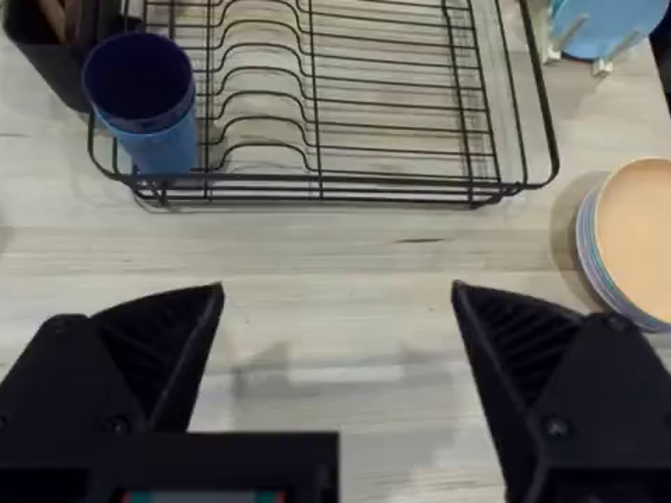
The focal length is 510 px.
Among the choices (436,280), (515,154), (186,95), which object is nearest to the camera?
(186,95)

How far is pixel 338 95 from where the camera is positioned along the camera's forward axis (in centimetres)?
54.9

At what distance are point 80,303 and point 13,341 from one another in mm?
59

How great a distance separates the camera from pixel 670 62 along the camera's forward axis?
149.5cm

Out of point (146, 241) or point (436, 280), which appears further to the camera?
point (436, 280)

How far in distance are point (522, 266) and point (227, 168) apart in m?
0.32

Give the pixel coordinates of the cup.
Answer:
(143,95)

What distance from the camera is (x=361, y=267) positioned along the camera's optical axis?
0.50 meters

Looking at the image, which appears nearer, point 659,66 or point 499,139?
point 499,139

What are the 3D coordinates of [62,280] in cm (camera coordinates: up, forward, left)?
(-2.5, 44.7, 24.0)

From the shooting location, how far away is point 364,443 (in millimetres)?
455

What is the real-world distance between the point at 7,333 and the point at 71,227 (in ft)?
0.34

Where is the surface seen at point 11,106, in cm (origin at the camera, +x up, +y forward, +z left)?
(13.8, 48.2, 30.9)

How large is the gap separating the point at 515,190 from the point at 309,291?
0.21 meters

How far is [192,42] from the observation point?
535mm

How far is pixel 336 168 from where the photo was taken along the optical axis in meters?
0.52

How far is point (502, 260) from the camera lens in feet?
1.74

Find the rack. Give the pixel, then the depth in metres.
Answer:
(352,113), 0.546 metres

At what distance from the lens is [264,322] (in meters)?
0.47
